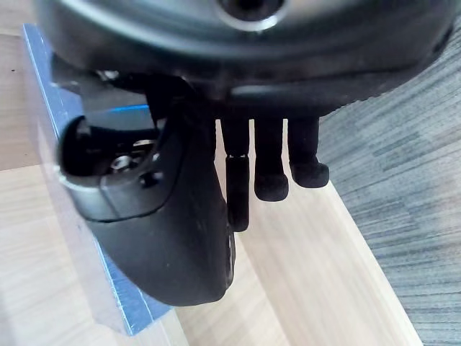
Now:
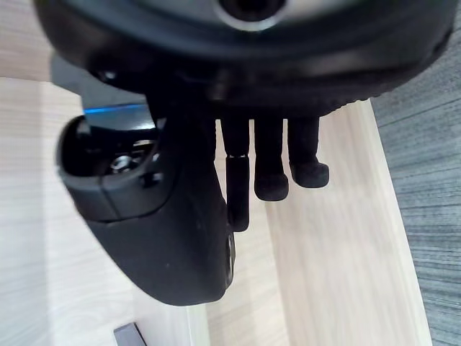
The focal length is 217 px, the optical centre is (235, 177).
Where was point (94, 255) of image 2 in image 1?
[79, 332]
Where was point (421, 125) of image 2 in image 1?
[325, 128]
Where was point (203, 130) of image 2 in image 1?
on the gripper
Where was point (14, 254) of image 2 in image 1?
out of view
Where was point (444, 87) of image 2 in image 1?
hidden
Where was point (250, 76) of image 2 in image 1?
on the gripper
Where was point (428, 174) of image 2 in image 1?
[342, 164]
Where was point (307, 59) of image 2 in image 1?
on the gripper
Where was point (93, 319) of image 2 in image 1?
out of view
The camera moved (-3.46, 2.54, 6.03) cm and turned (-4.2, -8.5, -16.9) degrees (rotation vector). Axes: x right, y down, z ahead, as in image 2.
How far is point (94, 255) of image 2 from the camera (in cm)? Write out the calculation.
In image 1: (79, 332)
Lens distortion: small
Without the rotation = (79, 332) rotated by (4.2, 8.5, 16.9) degrees = (98, 256)
Shift in x = 98 − 94 = 4 px, too small to triangulate
Depth ≈ 40.5 cm
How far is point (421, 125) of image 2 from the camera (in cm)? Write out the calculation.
In image 1: (325, 128)
Lens distortion: small
Without the rotation = (325, 128) rotated by (4.2, 8.5, 16.9) degrees = (381, 143)
Shift in x = 381 − 421 = -40 px
Pixels from centre = 381 − 235 = 146 px
Depth = (focal length × move right − pixels from centre × move ahead) / shift = (217 × (-3.46) − 146 × 6.03) / (-40) = (-750.82 − 880.38) / (-40) = -1631.2 / (-40) = 40.8 cm
